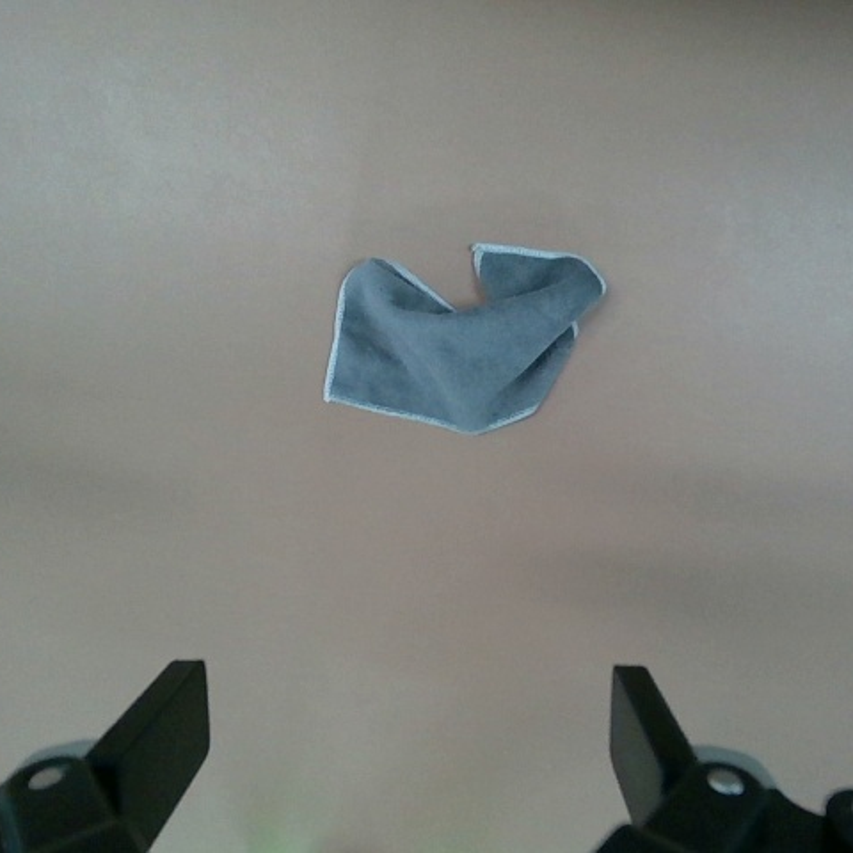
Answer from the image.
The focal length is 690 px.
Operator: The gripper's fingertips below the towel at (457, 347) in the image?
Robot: Yes.
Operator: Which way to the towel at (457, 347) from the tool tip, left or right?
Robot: Right.
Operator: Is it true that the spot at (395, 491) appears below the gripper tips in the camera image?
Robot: No.
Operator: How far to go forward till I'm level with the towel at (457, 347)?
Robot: 37.5 centimetres.
